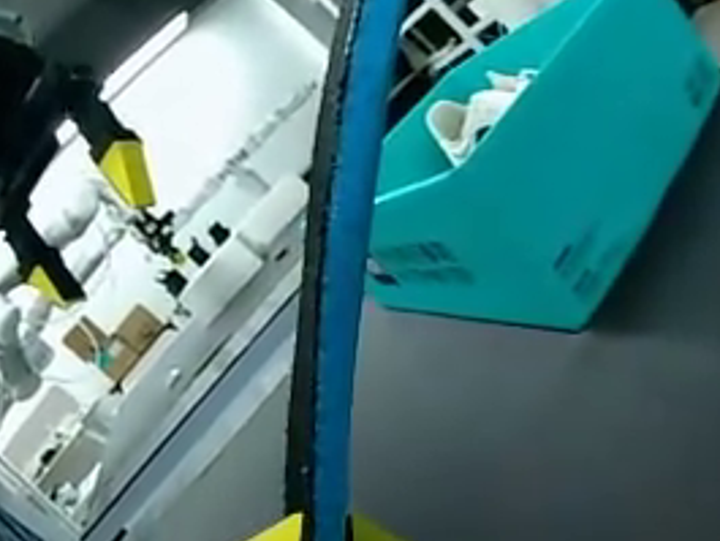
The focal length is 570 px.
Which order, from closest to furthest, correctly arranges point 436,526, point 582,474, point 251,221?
1. point 582,474
2. point 436,526
3. point 251,221

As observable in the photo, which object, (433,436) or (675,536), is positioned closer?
(675,536)

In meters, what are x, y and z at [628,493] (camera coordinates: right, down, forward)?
(0.130, 0.104, 0.236)

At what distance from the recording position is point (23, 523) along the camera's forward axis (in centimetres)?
176.7

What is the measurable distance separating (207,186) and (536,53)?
362.3cm

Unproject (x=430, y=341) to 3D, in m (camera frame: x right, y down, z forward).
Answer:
(0.067, 0.066, 0.531)

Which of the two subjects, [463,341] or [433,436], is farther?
[463,341]

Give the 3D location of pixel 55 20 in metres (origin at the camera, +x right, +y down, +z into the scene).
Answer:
(-2.603, -2.232, 4.128)

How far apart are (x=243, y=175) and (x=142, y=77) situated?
1.497 m

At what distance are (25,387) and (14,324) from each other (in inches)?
13.62

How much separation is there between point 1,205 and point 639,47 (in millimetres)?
486

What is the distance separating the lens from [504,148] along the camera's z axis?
0.337 m

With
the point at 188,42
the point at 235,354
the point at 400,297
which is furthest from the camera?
the point at 188,42

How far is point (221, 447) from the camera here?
777 millimetres

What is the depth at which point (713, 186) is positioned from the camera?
0.351 m

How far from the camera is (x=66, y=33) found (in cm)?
420.7

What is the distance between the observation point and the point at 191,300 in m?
1.944

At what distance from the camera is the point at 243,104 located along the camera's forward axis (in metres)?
4.766

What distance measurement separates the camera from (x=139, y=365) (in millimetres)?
4256

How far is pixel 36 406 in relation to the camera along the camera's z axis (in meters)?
4.067

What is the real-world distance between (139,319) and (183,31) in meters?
2.569

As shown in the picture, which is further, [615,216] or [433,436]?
[433,436]

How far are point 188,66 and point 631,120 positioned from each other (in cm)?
489.3
